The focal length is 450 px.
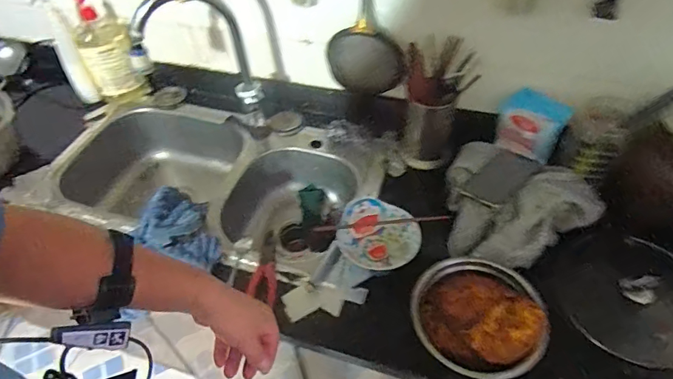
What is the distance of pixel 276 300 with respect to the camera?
79.5 cm

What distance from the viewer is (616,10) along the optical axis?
711 mm

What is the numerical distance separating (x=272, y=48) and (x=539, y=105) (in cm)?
58.4

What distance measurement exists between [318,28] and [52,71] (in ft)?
2.91

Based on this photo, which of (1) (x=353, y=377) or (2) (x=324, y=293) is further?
(1) (x=353, y=377)

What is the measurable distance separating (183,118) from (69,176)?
1.124 ft

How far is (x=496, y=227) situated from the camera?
72.7 centimetres

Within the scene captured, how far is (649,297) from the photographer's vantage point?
2.378ft

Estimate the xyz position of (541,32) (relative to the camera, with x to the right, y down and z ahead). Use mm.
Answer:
(361, -277, 798)

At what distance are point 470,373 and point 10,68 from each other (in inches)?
58.37

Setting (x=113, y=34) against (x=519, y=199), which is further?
(x=113, y=34)

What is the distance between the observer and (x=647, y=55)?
0.77m

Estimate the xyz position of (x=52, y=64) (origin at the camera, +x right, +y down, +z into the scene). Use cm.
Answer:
(-82.8, -36.6, 131.9)

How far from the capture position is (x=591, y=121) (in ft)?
2.79

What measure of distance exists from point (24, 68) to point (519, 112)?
1367 millimetres

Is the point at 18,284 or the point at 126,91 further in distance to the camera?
the point at 126,91

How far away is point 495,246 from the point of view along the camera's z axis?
73.1cm

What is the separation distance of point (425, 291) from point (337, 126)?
0.44m

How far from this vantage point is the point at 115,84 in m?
1.14

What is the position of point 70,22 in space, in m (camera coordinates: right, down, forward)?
(-0.638, -0.399, 1.084)

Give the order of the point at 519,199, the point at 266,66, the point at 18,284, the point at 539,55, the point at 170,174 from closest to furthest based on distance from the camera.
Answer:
1. the point at 18,284
2. the point at 519,199
3. the point at 539,55
4. the point at 266,66
5. the point at 170,174

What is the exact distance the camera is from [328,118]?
106.0 cm

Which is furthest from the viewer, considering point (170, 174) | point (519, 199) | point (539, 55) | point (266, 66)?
point (170, 174)
